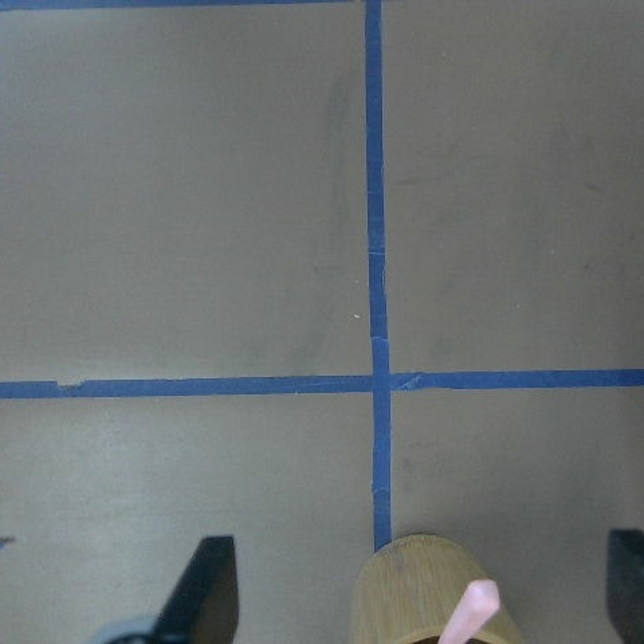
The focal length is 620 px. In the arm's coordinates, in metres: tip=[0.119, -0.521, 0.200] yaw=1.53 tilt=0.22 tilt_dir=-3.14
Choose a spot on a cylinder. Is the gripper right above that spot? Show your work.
Cylinder: at (409, 589)
Spot straight below the gripper: (398, 467)
Offset right in the picture ≈ 0.003 m
Offset up in the picture ≈ -0.045 m
Picture right, in the arm's axes = (cos(yaw), sin(yaw)) = (cos(1.53), sin(1.53)) = (0.041, 0.999)
Picture up, in the arm's axes = (-sin(yaw), cos(yaw)) = (-0.999, 0.041)
Move = offset right × picture right + offset up × picture up = 0.003 × (0.041, 0.999) + (-0.045) × (-0.999, 0.041) = (0.045, 0.001) m
Goal = tip + move = (0.119, -0.521) + (0.045, 0.001) = (0.164, -0.520) m
Length of the move = √(0.045² + 0.001²) = 0.045 m
Lined up (within 0.02 m)? 0.045 ≥ 0.02, so no
